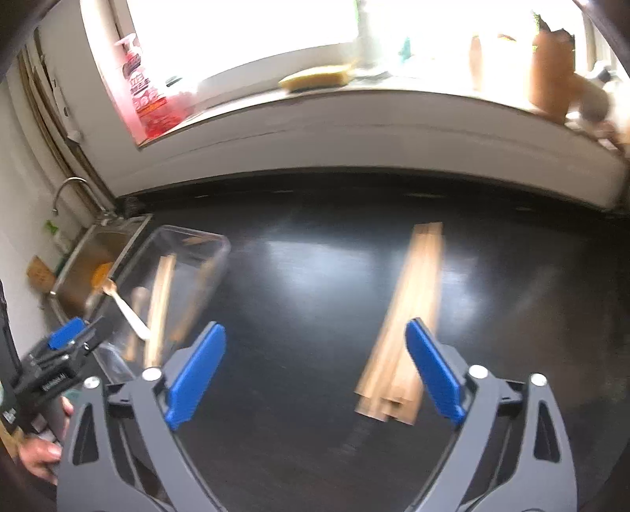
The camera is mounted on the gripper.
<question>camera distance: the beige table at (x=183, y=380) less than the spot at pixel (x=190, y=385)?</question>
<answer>I can't find the beige table in this picture.</answer>
<question>Where along the depth axis is the yellow sponge at (x=315, y=77), counting from the camera? Answer in a sentence.</question>
<answer>I'd say 28 centimeters.</answer>
<question>Depth of the spot at pixel (x=375, y=54) from the viewer? Answer in a sentence.</question>
<answer>That's 26 centimeters.</answer>
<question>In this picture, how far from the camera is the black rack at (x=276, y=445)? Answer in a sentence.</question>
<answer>I don't see a black rack.</answer>
